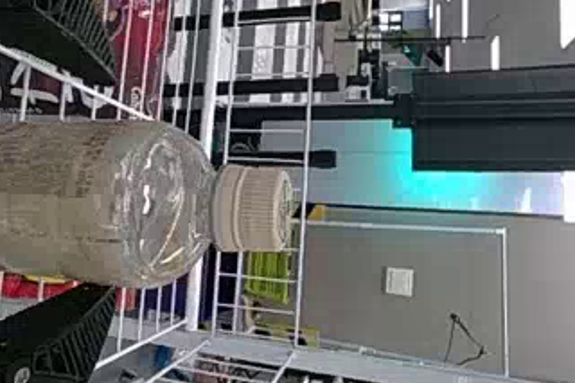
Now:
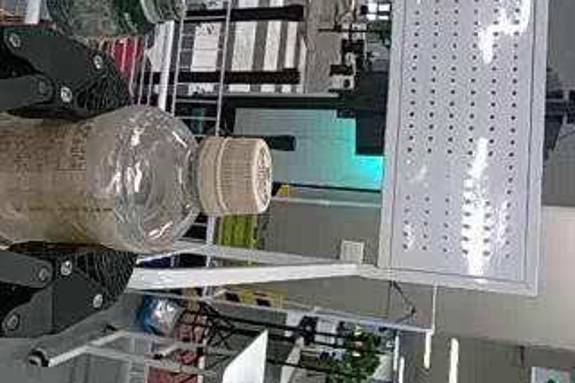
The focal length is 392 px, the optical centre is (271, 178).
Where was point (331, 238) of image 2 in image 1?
[375, 265]
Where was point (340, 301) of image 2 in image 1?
[390, 337]
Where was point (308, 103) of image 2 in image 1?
[352, 112]
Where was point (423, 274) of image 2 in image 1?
out of view
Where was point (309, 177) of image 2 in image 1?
[347, 196]
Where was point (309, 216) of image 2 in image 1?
[348, 240]
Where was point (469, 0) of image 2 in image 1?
out of view
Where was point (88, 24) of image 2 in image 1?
out of view
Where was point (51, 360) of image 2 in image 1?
out of view
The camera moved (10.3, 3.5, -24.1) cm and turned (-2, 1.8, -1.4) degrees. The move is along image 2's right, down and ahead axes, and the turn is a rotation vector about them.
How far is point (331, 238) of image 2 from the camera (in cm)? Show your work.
Match in image 1: (375, 265)
Lens distortion: small
With the camera's turn undone = (375, 265) rotated by (2, -1.8, 1.4) degrees = (359, 252)
Parallax in x = 359 − 331 = 28 px
Pixels from centre = 359 − 271 = 88 px
Depth = (focal length × move right − pixels from centre × move ahead) ÷ parallax = (392 × 10.3 − 88 × (-24.1)) ÷ 28 = (4037.6 − (-2120.8)) ÷ 28 = 6158.4 ÷ 28 = 219.9 cm
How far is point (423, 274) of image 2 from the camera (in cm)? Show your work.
Match in image 1: out of view, so can't triangulate
Depth by eye ≈ 49.8 cm
